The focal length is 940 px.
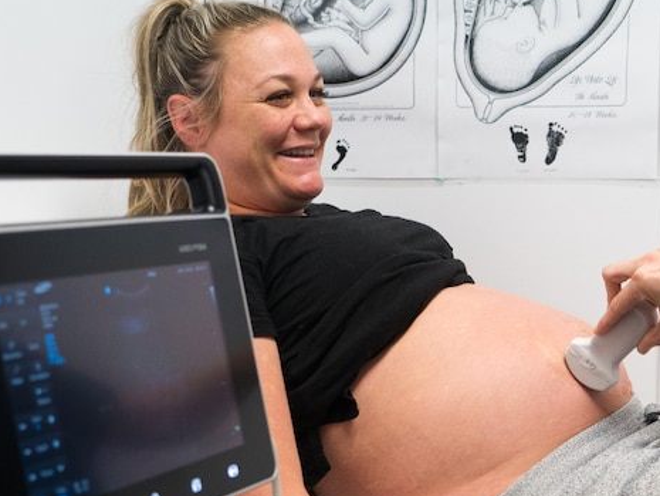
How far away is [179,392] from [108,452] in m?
0.07

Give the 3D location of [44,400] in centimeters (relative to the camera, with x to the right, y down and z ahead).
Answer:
(-17, 9, 57)

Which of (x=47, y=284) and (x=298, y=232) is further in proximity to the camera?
(x=298, y=232)

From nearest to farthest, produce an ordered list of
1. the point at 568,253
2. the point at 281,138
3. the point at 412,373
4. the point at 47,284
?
the point at 47,284 < the point at 412,373 < the point at 281,138 < the point at 568,253

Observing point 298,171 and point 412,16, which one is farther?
point 412,16

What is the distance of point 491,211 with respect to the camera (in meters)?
1.70

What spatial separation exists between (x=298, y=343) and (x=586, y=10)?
0.83 metres

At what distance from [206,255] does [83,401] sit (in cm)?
15

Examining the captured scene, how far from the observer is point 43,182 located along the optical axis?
5.14 ft

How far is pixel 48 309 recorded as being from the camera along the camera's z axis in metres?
0.59

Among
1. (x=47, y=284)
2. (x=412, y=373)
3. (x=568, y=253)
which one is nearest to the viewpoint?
(x=47, y=284)

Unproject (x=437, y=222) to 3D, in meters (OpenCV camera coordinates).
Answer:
(0.20, -0.05, 1.73)

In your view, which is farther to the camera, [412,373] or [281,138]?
[281,138]

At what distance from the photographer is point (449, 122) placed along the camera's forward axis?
1717 millimetres

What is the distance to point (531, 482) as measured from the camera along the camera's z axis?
107cm

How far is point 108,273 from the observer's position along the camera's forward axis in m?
0.63

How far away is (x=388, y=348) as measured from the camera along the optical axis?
1.23 meters

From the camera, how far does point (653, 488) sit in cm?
99

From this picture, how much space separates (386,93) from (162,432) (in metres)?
1.21

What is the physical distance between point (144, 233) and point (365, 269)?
2.14 ft

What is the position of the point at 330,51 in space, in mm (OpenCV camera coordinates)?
(1, -369, 1785)

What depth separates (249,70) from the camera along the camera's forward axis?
4.66 feet

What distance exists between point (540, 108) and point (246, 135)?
57 centimetres
